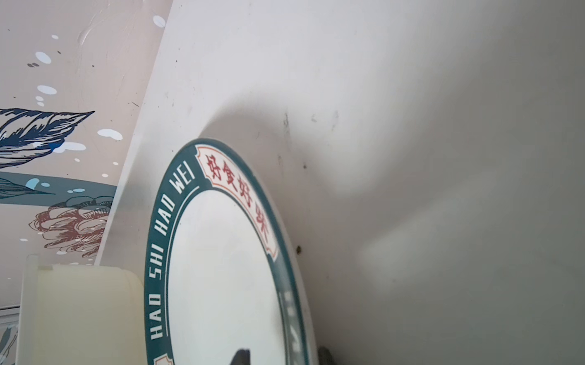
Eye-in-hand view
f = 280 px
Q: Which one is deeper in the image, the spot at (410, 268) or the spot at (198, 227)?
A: The spot at (198, 227) is further.
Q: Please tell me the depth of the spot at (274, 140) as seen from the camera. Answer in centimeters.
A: It's roughly 12.2 cm from the lens.
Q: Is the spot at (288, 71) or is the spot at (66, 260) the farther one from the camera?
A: The spot at (66, 260) is the more distant one.
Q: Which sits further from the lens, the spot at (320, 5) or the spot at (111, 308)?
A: The spot at (111, 308) lies farther out.
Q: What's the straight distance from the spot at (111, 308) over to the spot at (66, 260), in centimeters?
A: Somewhere around 53.2 cm.
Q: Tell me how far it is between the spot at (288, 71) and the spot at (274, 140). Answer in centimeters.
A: Roughly 2.7 cm in a straight line.
